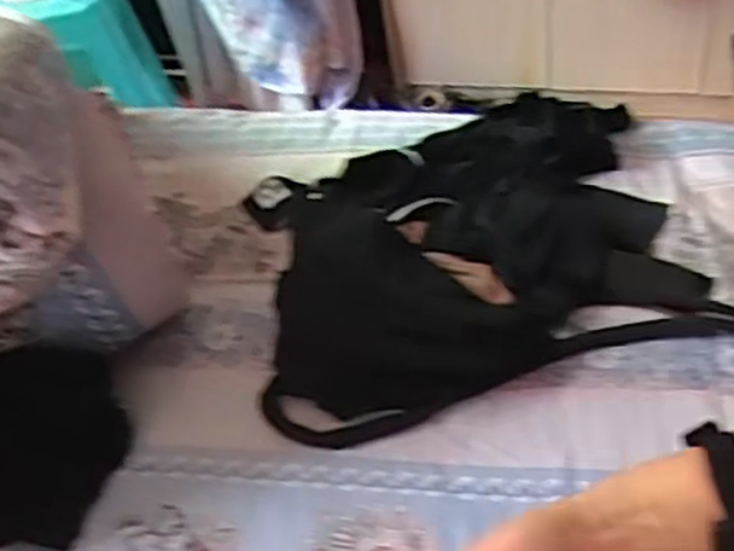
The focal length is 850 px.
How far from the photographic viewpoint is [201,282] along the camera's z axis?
3.525 feet

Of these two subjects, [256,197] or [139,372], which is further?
[256,197]

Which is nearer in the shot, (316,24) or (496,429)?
(496,429)

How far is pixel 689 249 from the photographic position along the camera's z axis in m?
0.99

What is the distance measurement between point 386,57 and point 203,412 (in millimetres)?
1516

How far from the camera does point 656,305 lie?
3.065 ft

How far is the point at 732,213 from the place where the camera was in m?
1.01

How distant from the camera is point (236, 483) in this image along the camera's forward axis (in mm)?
867

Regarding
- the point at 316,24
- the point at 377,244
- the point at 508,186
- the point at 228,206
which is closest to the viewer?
the point at 377,244

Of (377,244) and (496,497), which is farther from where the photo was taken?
(377,244)

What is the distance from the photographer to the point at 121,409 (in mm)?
909

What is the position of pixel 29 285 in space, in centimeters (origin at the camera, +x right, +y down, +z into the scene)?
(-28.3, 1.3, 78.7)

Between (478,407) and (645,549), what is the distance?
47.9 cm

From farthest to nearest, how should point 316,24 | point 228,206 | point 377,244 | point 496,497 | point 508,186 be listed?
point 316,24
point 228,206
point 508,186
point 377,244
point 496,497

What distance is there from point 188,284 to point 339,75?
1.10 meters

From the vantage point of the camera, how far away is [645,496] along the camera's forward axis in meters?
0.41

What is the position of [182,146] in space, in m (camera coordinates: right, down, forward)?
(-0.255, -0.180, 1.304)

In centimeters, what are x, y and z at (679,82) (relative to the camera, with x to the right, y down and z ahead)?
(71.5, -43.8, 190.1)

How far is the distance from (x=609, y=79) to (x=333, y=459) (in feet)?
4.58

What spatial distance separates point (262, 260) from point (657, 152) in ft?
1.75

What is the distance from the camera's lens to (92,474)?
0.89 m

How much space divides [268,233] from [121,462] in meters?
0.35

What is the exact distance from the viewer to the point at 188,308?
1044 millimetres
